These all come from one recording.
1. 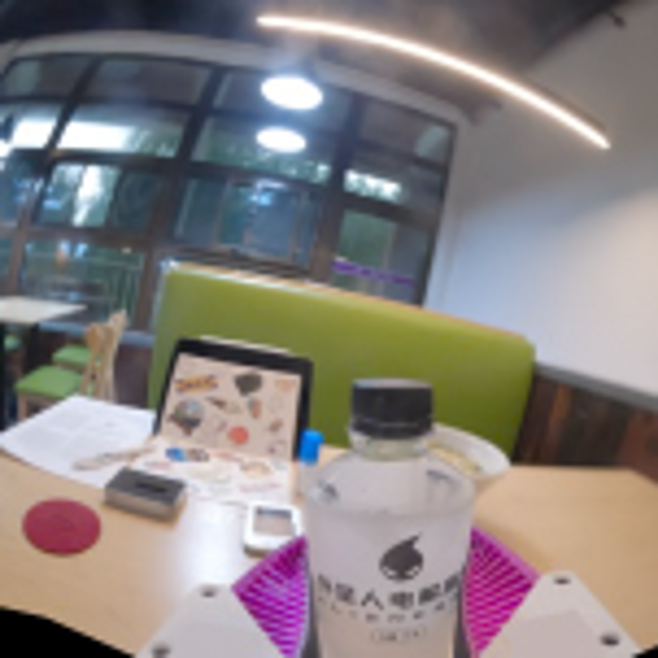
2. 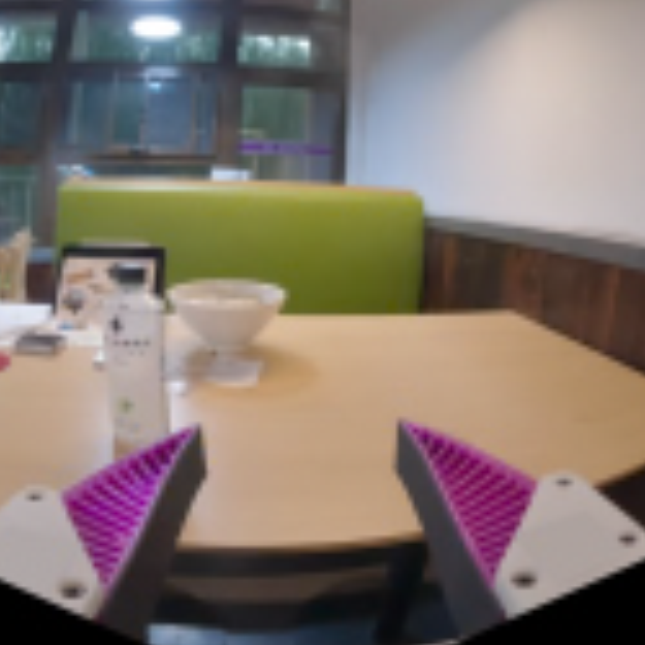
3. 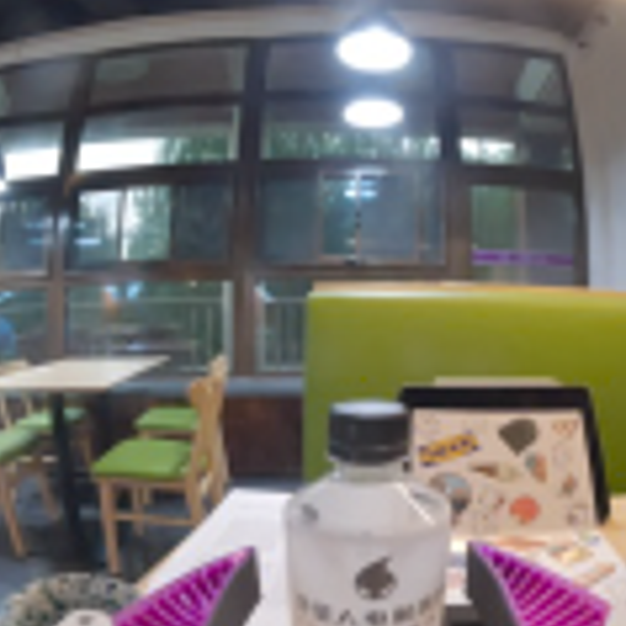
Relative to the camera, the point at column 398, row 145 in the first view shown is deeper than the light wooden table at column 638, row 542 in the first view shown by 265 centimetres.
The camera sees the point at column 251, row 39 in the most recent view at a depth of 290 centimetres.
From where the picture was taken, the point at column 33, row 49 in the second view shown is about 236 centimetres away.
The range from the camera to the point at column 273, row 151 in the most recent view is 294 centimetres.
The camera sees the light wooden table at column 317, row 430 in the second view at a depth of 53 centimetres.
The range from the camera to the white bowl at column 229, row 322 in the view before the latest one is 69 centimetres.
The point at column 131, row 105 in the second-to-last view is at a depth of 275 centimetres.
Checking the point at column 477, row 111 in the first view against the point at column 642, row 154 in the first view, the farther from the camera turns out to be the point at column 477, row 111 in the first view.
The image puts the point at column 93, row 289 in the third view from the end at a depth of 264 centimetres.
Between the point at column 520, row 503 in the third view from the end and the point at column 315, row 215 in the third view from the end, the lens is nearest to the point at column 520, row 503 in the third view from the end.
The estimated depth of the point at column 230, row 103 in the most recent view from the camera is 295 centimetres.
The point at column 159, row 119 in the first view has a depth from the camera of 261 centimetres.
